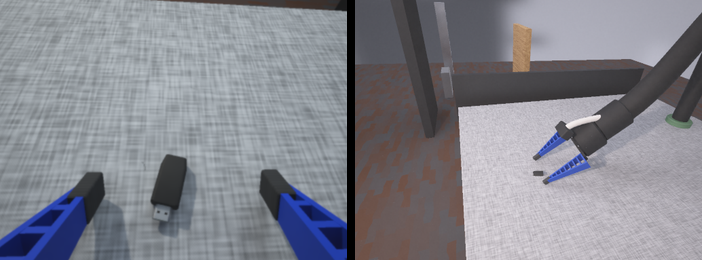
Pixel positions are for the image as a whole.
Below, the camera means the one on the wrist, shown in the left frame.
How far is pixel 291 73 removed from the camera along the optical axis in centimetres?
17.4

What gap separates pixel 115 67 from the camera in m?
0.171

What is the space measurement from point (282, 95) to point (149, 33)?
12.0cm

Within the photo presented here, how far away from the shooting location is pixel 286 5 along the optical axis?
6.025 ft

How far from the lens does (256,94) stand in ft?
0.528

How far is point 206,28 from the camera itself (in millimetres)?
203

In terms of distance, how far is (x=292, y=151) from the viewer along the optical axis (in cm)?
13.7

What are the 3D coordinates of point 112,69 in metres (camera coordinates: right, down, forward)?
(-0.044, -0.044, 0.169)

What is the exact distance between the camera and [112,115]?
14.7cm

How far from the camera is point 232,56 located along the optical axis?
0.601 ft

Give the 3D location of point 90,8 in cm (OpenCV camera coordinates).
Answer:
(-7.6, -11.2, 21.2)

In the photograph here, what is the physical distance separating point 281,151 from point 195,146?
5.3 cm

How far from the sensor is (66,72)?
0.166 m

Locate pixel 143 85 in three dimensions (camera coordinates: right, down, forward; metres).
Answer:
(-0.020, -0.032, 0.162)

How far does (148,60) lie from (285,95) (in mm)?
106
